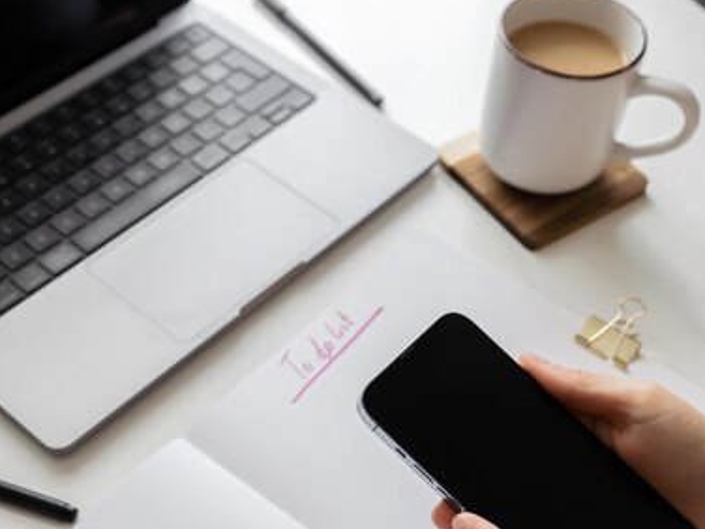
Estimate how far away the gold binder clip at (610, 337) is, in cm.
61.9
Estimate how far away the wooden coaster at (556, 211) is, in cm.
70.1
